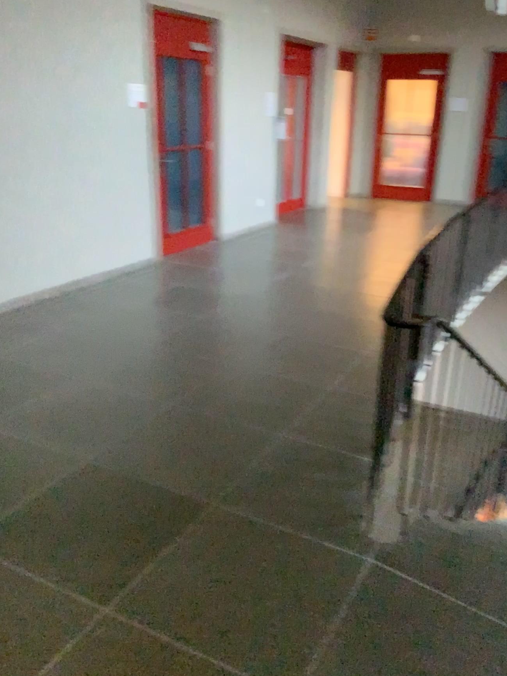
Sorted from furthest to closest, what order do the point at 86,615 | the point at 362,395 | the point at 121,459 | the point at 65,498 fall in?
the point at 362,395 → the point at 121,459 → the point at 65,498 → the point at 86,615

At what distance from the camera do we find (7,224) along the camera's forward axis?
4.72 m

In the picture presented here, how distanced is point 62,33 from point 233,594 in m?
4.33

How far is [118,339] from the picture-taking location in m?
4.39

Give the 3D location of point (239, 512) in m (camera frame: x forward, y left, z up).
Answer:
(2.62, 0.06, -0.73)

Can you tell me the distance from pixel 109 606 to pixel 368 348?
2.72 m

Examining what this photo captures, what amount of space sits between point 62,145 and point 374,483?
371cm

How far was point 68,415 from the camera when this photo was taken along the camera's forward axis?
3.36m

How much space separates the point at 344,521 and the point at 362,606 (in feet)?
1.52

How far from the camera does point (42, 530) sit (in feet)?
8.12

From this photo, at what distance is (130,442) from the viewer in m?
3.13

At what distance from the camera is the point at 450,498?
2.84 metres

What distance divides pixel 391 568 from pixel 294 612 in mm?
430

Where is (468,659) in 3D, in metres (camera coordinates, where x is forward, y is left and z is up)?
(1.94, -0.66, -0.99)

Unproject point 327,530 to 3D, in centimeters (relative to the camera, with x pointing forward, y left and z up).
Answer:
(251, -29, -77)

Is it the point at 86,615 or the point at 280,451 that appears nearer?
the point at 86,615

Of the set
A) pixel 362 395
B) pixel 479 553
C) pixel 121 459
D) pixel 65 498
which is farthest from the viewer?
pixel 362 395

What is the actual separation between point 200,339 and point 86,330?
0.83 metres

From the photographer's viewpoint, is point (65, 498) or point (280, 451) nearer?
point (65, 498)

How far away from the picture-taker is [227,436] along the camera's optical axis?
10.5 feet

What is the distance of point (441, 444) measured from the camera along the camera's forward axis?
3.07m

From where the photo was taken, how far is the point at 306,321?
4.83 m

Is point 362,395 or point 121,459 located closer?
point 121,459
